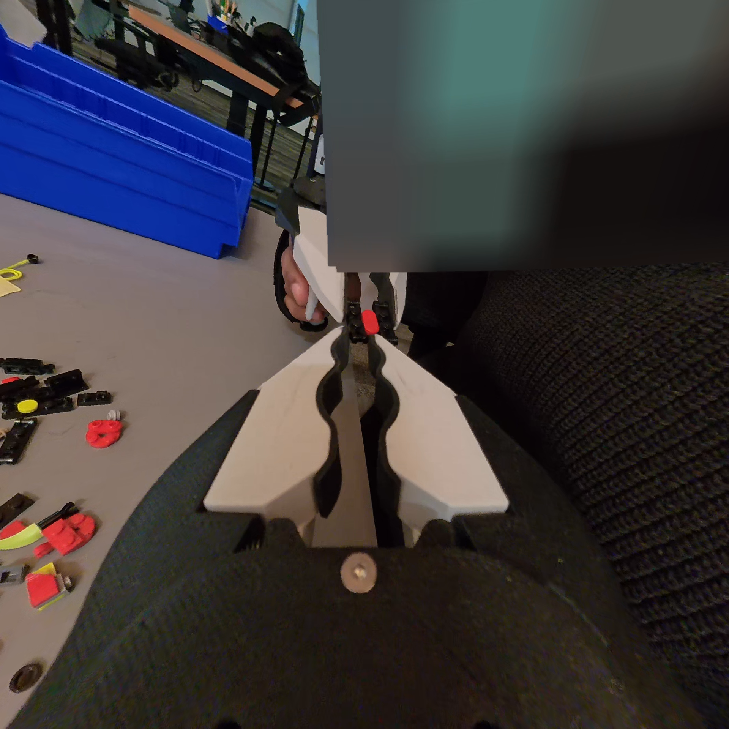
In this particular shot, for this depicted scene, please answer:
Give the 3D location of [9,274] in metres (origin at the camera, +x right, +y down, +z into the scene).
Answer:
(-0.279, -0.071, 0.241)

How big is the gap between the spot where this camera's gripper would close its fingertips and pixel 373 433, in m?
0.156

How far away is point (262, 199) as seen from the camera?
2.707 m

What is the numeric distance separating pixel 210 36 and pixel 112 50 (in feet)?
5.094

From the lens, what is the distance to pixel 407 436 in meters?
0.081

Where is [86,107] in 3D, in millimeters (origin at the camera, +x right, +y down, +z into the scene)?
(-365, -337, 401)

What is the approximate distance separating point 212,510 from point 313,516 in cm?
2.2

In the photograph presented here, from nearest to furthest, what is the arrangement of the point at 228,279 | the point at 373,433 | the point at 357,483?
1. the point at 357,483
2. the point at 373,433
3. the point at 228,279

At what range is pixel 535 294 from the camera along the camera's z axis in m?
0.209

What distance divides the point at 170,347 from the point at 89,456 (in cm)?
10.4

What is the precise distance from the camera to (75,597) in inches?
5.40

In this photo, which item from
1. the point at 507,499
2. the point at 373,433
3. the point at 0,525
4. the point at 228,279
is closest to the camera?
the point at 507,499

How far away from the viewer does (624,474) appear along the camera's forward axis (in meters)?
0.129

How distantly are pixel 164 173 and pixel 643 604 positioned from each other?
17.97 inches

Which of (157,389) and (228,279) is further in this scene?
(228,279)

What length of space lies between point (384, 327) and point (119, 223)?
0.357m

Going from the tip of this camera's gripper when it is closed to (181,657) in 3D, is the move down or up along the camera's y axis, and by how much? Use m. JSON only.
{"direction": "down", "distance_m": 0.054}

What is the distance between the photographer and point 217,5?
1728mm

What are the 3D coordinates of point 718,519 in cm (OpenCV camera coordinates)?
(12.0, 5.2, 10.3)

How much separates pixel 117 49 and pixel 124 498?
3558 mm

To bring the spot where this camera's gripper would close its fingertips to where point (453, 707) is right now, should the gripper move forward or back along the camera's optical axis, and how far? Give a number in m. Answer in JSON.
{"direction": "back", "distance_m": 0.115}

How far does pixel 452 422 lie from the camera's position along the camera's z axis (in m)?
0.085

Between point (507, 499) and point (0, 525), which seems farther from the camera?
point (0, 525)

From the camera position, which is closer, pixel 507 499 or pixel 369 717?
pixel 369 717

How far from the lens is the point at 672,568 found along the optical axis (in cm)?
10.9

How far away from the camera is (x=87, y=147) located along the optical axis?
282 mm

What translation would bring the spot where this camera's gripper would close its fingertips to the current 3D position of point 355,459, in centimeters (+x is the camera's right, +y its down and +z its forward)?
(-0.7, 9.4, 10.2)
